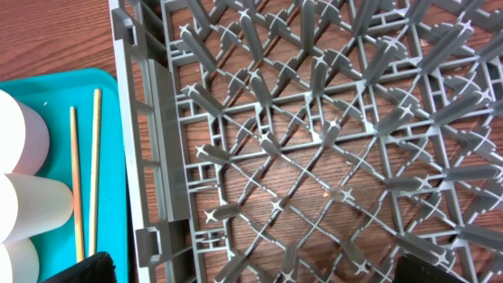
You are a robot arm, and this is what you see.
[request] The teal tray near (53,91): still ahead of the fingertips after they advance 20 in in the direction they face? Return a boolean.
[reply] False
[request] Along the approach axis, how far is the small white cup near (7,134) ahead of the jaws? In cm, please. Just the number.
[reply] 23.2
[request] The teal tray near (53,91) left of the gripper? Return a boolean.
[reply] True
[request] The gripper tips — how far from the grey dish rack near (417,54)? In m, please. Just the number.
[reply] 0.286
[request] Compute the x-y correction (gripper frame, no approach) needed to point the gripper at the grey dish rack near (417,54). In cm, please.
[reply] 15.9 right, 4.8 up
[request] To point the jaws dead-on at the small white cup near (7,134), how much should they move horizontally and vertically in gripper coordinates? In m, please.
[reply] 0.275 left, 0.035 down
